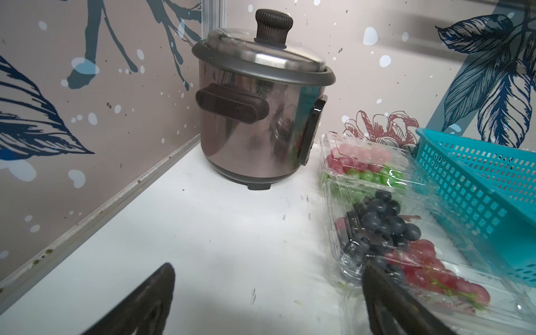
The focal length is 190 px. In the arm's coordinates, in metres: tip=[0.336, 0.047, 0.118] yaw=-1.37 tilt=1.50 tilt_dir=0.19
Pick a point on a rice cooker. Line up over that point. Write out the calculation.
Rice cooker: at (255, 116)
Where the gripper would land: below the picture
Gap right in the picture ≈ -0.017 m
Gap up in the picture ≈ 0.139 m
Picture right, in the arm's axes = (cos(yaw), sin(yaw)) = (cos(-1.37), sin(-1.37)) = (0.199, -0.980)
Picture up, in the arm's axes = (-sin(yaw), cos(yaw)) = (0.980, 0.199)
Move = gap right · picture right + gap up · picture up = -0.017 · (0.199, -0.980) + 0.139 · (0.980, 0.199) = (0.133, 0.044) m
Goal = tip + move = (0.336, 0.047) + (0.133, 0.044) = (0.469, 0.091) m
Length of the move = √(0.133² + 0.044²) = 0.140 m
Lined up before the move (within 0.02 m)? 0.140 ≥ 0.02, so no
